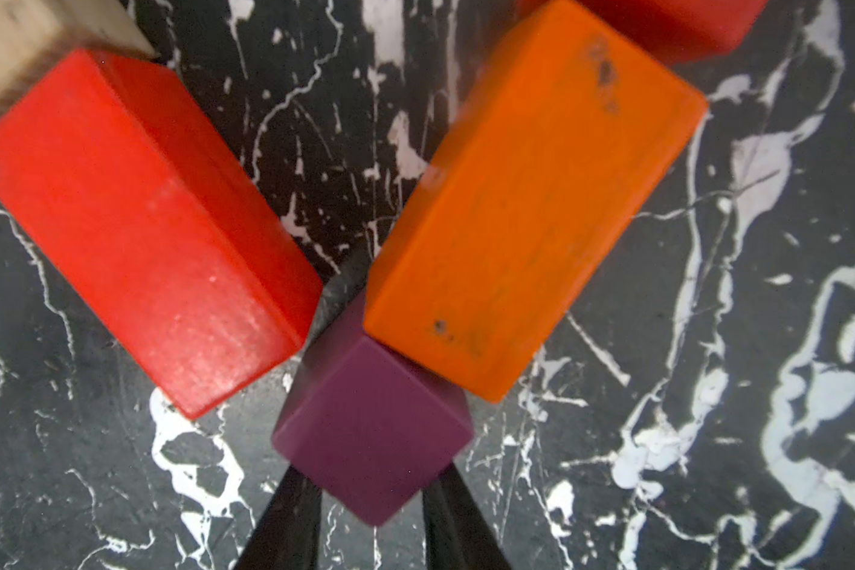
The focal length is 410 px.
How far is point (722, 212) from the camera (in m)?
0.096
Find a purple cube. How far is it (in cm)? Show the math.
Location: (373, 428)
Opposite edges: (307, 476), (418, 365)
Apparent span = sqrt((418 - 307)^2 + (476 - 365)^2) = 157 px
Actual span: about 3.0 cm
Distance = focal length * actual span / apparent span = 410 * 3.0 / 157 = 7.8 cm
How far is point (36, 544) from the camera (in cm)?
12.5
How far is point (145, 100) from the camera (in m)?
0.072
